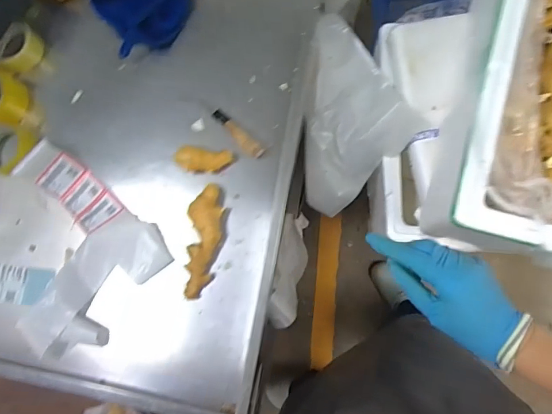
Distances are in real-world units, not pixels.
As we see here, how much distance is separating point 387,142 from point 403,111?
2.60 inches

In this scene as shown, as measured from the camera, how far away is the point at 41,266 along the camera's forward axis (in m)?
0.703

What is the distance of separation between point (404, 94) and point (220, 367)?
0.583m

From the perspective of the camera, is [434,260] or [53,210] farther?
[53,210]

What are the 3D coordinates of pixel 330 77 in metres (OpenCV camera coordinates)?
(0.107, -0.254, 0.774)

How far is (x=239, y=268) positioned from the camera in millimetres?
661

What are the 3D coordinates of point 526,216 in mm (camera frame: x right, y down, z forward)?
(299, 10, 479)

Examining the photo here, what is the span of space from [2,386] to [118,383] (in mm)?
456

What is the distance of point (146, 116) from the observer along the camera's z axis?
28.12 inches

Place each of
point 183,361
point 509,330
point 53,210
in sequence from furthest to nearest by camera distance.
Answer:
point 53,210 > point 183,361 > point 509,330

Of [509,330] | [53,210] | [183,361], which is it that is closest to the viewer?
[509,330]

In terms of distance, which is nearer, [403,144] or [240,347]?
[240,347]

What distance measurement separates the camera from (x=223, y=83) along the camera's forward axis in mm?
701

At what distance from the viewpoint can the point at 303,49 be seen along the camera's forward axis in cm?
67.9

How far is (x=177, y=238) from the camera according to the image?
665 mm

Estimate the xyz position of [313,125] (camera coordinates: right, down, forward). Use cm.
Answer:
(7.4, -16.3, 78.5)

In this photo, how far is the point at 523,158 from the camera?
0.542 m

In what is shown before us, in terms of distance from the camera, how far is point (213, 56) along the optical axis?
70.0 cm

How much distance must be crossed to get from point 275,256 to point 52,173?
403mm

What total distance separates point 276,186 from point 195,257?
173mm

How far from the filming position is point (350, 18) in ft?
4.642

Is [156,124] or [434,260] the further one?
[156,124]

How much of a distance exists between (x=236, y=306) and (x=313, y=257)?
780 mm
